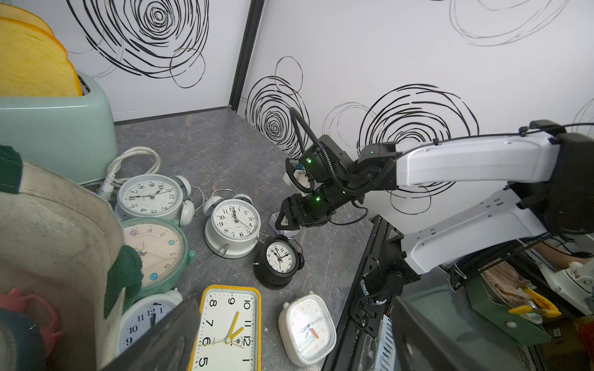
I'd like the distance from the camera to the bag at (57, 231). No need to be exact. Tell me briefly. I'd say 9 inches.
